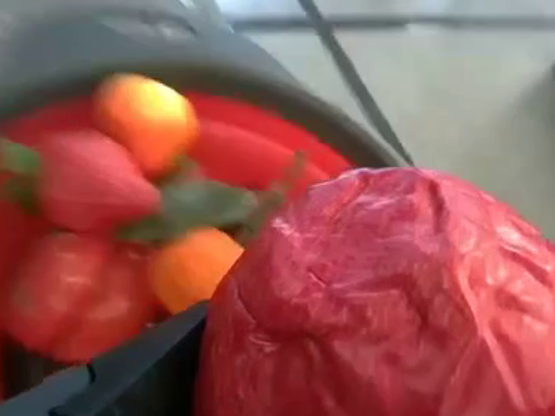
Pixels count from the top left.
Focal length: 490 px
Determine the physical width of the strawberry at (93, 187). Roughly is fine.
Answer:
3 cm
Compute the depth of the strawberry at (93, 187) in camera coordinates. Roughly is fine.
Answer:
Looks like 16 cm.
